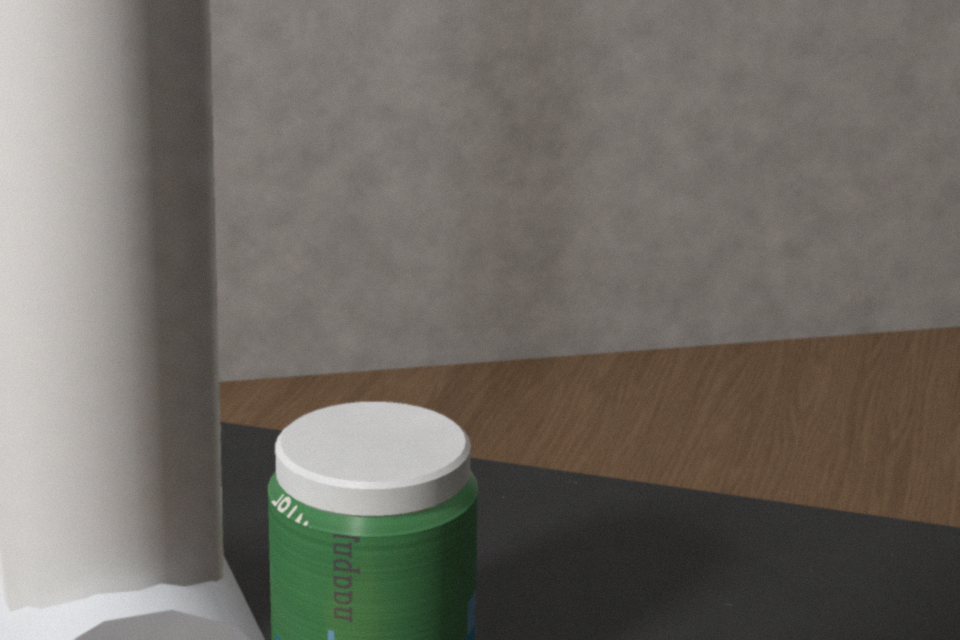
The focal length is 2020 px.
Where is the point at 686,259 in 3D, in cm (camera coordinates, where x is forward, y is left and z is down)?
(344.8, -35.2, -10.3)

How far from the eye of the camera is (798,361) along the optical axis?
3.460 m

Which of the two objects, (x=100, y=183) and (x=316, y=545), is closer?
(x=100, y=183)

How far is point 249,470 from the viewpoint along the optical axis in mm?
1007

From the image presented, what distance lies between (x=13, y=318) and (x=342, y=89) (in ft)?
8.973

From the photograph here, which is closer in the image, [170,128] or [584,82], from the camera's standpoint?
[170,128]

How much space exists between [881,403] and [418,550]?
2.636 metres

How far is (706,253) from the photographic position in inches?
135.90

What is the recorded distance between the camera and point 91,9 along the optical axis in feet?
1.496

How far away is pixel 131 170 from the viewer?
47.3cm

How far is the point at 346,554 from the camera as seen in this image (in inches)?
29.73

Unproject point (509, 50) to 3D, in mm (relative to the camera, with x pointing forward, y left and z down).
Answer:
(3236, -47, -431)

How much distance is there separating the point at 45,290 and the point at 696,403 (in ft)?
9.353

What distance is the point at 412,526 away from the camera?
756 mm

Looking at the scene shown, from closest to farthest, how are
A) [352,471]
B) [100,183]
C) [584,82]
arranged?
1. [100,183]
2. [352,471]
3. [584,82]

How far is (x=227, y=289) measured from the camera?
327.9cm

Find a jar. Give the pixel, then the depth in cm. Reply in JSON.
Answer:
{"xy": [373, 526], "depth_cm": 75.3}

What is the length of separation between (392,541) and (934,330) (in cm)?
297.0
